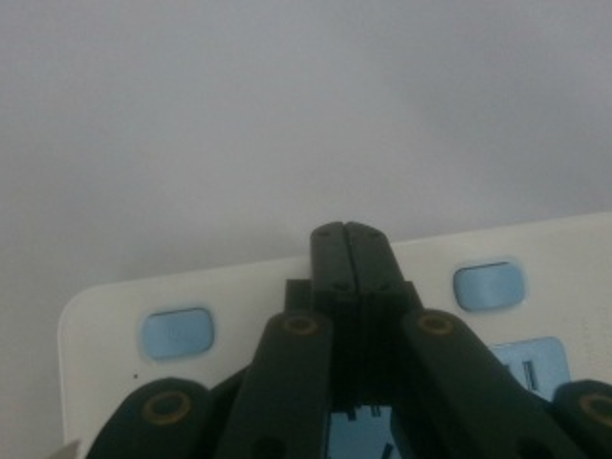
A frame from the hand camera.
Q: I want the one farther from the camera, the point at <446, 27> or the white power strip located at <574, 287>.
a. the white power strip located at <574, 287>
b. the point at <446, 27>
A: b
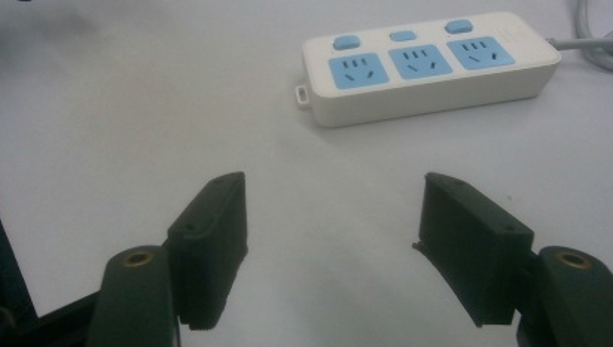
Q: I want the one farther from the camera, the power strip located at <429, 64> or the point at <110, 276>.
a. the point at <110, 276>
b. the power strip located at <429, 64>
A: b
